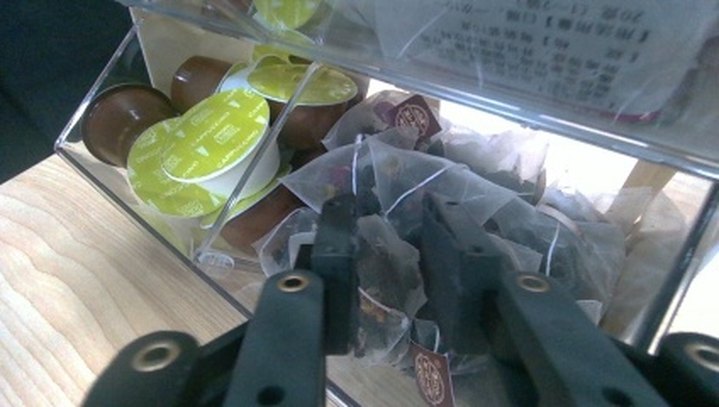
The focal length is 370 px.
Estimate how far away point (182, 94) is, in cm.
21.0
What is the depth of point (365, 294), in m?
0.110
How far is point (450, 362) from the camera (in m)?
0.112
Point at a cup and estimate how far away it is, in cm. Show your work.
Position in the image: (131, 105)
Edges: (90, 151), (154, 88)
Size in the image = √((154 − 90)² + (151 − 88)²) = 90 px
Actual size ≈ 4.9 cm
Distance from the camera = focal length × actual size ÷ size in the image = 370 × 4.9 ÷ 90 = 20.1 cm
